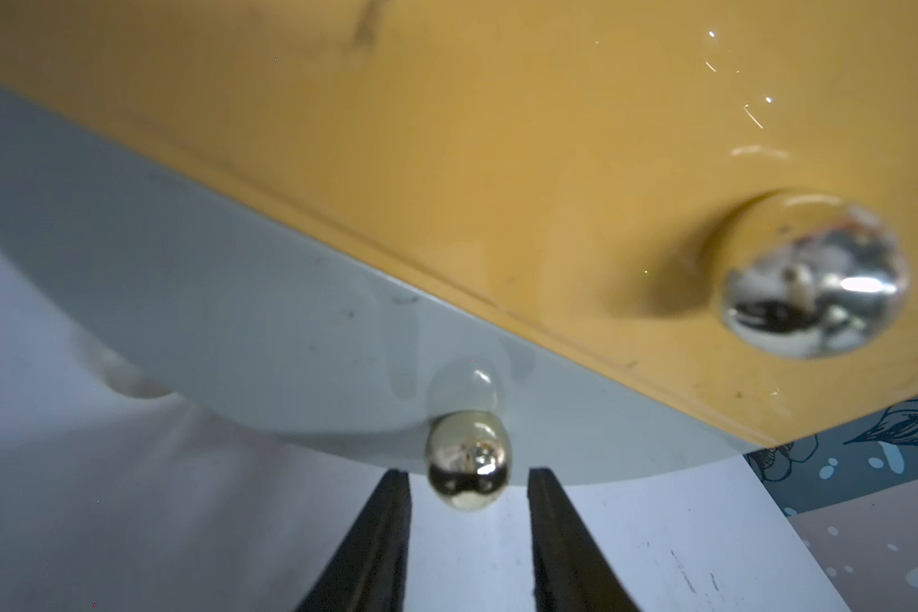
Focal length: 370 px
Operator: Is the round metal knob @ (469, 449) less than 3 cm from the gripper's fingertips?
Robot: yes
